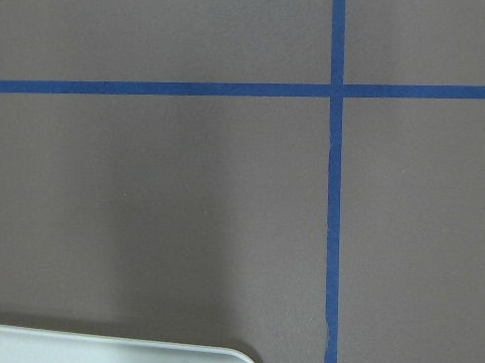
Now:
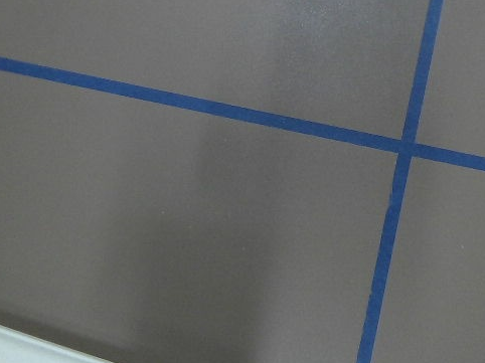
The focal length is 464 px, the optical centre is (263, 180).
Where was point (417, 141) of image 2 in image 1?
[345, 82]
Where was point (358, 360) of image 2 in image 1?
[327, 291]
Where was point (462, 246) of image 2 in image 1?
[402, 171]
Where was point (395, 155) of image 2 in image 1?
[328, 99]
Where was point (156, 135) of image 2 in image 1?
[103, 124]
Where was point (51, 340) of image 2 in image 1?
[49, 328]
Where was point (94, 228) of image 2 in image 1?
[64, 221]
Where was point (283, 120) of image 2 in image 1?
[217, 86]
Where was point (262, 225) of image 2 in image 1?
[217, 188]
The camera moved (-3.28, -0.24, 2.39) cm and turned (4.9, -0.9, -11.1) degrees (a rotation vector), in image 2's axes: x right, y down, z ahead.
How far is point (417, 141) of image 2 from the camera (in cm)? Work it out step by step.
In image 1: (345, 82)
Lens distortion: small
With the camera's turn undone = (345, 82) rotated by (-4.9, 0.9, 11.1) degrees = (365, 140)
Parallax in x = 365 - 417 = -52 px
Pixels from centre = 365 - 263 = 102 px
Depth = (focal length * move right - pixels from centre * move ahead) / parallax = (464 * (-3.28) - 102 * 2.39) / (-52) = (-1521.92 - 243.78) / (-52) = -1765.7 / (-52) = 34.0 cm
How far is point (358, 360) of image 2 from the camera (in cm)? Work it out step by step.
In image 1: (327, 291)
Lens distortion: small
With the camera's turn undone = (327, 291) rotated by (-4.9, 0.9, 11.1) degrees = (309, 345)
Parallax in x = 309 - 358 = -49 px
Pixels from centre = 309 - 263 = 46 px
Depth = (focal length * move right - pixels from centre * move ahead) / parallax = (464 * (-3.28) - 46 * 2.39) / (-49) = (-1521.92 - 109.94) / (-49) = -1631.86 / (-49) = 33.3 cm
